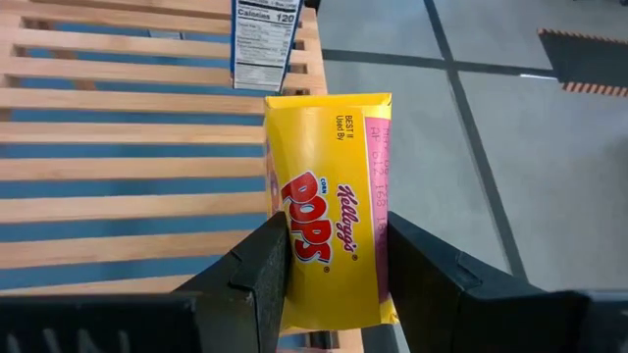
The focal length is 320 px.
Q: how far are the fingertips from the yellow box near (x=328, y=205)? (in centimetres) About 2.1 centimetres from the yellow box near (x=328, y=205).
